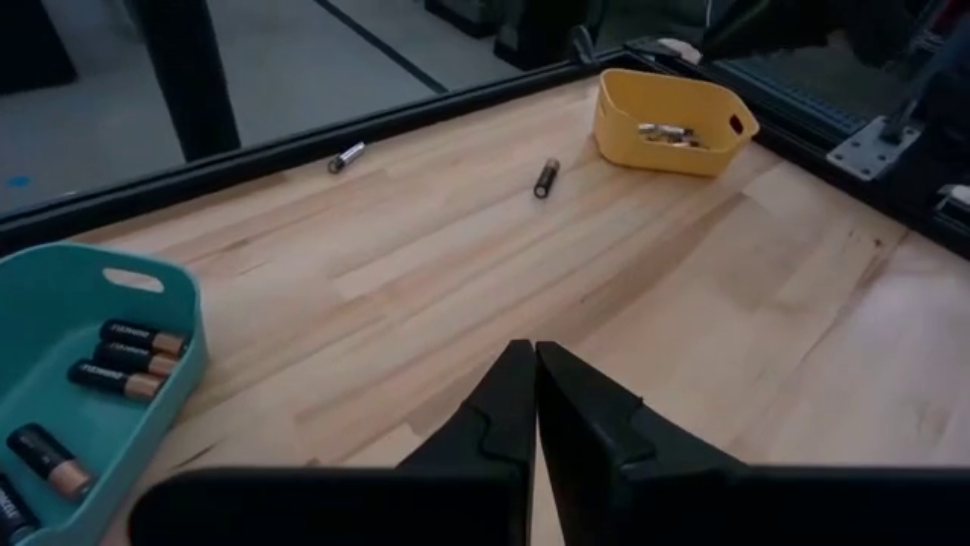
Prompt: How far is the teal bin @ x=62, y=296 from the end effector fingertips? A rough figure will do.
Response: About 295mm straight-line.

